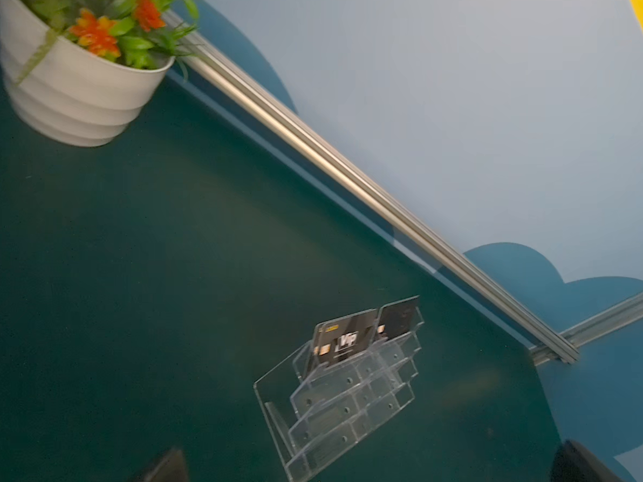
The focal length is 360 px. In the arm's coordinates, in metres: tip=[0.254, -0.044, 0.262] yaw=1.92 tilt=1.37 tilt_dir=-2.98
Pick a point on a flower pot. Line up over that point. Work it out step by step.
Flower pot: pixel (74, 88)
Where the gripper would land: below the picture
Error right in the picture ≈ -0.167 m
Error up in the picture ≈ 0.254 m
Picture right, in the arm's axes = (cos(yaw), sin(yaw)) = (cos(1.92), sin(1.92)) = (-0.342, 0.940)
Picture up, in the arm's axes = (-sin(yaw), cos(yaw)) = (-0.940, -0.342)
Move = error right * picture right + error up * picture up = -0.167 * (-0.342, 0.940) + 0.254 * (-0.940, -0.342) = (-0.182, -0.244) m
Goal = tip + move = (0.254, -0.044) + (-0.182, -0.244) = (0.072, -0.288) m
Distance to move = sqrt((-0.182)^2 + (-0.244)^2) = 0.304 m
Lined up before the move (within 0.02 m)? 0.304 >= 0.02, so no
